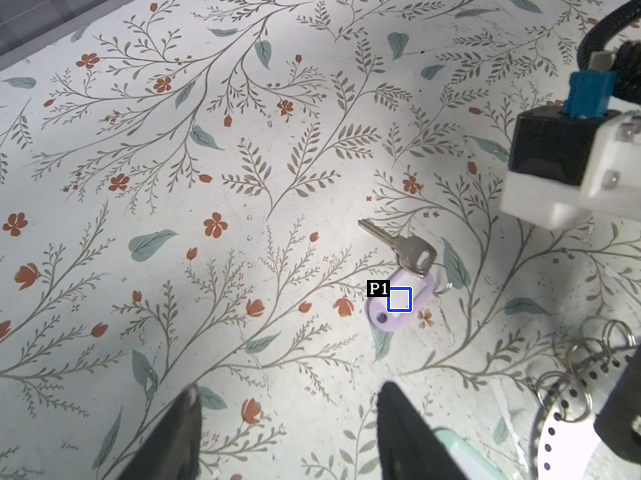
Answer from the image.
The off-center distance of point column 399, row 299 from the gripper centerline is 7.1 cm right.
